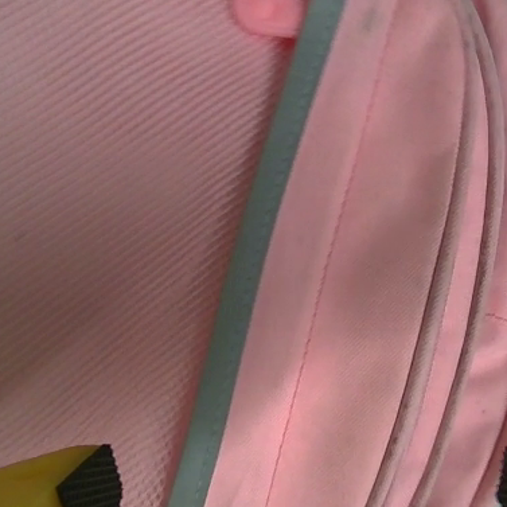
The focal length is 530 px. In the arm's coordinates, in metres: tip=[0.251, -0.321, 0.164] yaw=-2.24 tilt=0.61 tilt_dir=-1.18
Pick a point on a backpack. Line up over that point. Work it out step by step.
Backpack: pixel (227, 227)
Going straight down, the gripper lands at: (268, 416)
Offset right in the image ≈ -0.011 m
Offset up in the image ≈ 0.051 m
Image right, in the arm's axes = (cos(yaw), sin(yaw)) = (cos(-2.24), sin(-2.24)) = (-0.620, -0.784)
Image up, in the arm's axes = (-sin(yaw), cos(yaw)) = (0.784, -0.620)
Move = offset right · image right + offset up · image up = -0.011 · (-0.620, -0.784) + 0.051 · (0.784, -0.620) = (0.047, -0.023) m
Target = tip + move = (0.251, -0.321) + (0.047, -0.023) = (0.298, -0.344) m
Length of the move = √(0.047² + (-0.023)²) = 0.052 m
Lined up already (within 0.02 m)? 0.052 ≥ 0.02, so no
